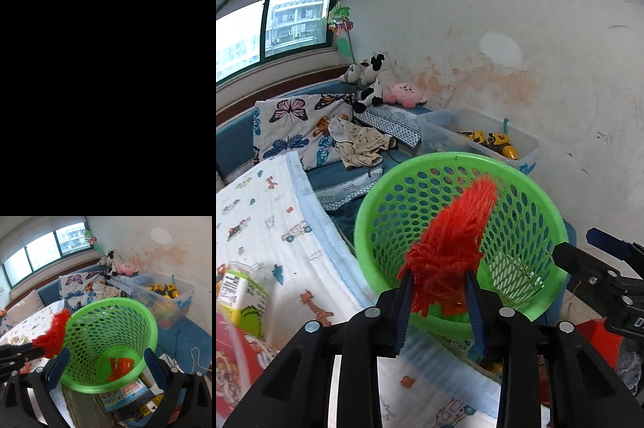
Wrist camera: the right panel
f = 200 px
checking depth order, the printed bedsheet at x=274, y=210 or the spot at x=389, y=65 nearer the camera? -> Pretty sure it's the printed bedsheet at x=274, y=210.
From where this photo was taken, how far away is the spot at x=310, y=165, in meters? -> Close to 0.818 m.
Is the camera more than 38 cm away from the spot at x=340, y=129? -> Yes
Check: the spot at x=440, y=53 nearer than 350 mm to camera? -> No
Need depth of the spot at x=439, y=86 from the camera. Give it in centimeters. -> That's 88.7 cm.
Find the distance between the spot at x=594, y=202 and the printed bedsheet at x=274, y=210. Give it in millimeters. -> About 991 mm.
